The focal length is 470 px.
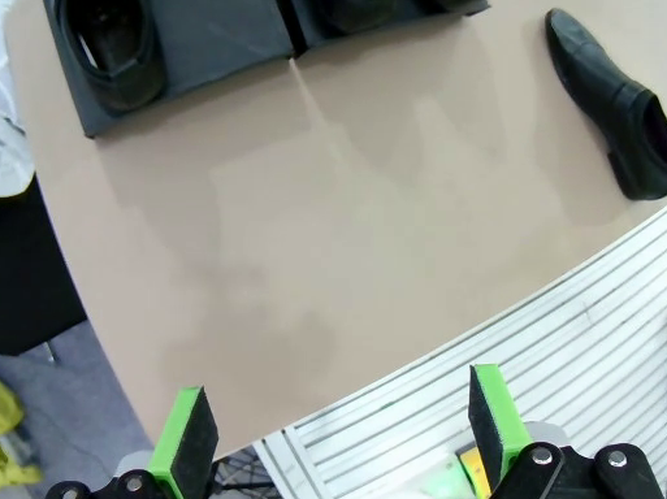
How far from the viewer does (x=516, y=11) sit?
1.726ft

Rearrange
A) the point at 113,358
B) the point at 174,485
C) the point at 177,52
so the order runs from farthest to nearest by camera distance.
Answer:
the point at 113,358 → the point at 177,52 → the point at 174,485

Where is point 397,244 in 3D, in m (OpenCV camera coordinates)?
(0.066, -0.005, 0.488)

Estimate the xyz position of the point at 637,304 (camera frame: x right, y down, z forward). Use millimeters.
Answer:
(516, 92, 682)

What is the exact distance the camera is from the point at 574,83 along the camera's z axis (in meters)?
0.508

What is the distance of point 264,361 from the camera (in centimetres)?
46.3

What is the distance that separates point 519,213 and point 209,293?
1.148 feet

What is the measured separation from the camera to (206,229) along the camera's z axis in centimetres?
46.2

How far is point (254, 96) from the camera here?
47.5 cm

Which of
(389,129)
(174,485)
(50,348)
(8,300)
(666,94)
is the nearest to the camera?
(174,485)

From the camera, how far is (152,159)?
0.457m

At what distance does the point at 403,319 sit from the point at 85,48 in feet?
1.331

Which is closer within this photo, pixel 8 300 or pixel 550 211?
pixel 550 211

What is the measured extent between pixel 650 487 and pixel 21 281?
1117 mm

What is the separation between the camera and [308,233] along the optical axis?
476 mm

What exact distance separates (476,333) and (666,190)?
325 millimetres

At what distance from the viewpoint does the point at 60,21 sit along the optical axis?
1.009 feet

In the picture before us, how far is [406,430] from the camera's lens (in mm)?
620

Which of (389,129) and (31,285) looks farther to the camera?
(31,285)

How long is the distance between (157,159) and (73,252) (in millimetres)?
133

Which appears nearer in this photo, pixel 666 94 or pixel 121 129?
pixel 121 129

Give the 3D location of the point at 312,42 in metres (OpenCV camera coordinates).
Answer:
(-0.020, -0.199, 0.424)

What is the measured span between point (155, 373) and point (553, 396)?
57.0cm
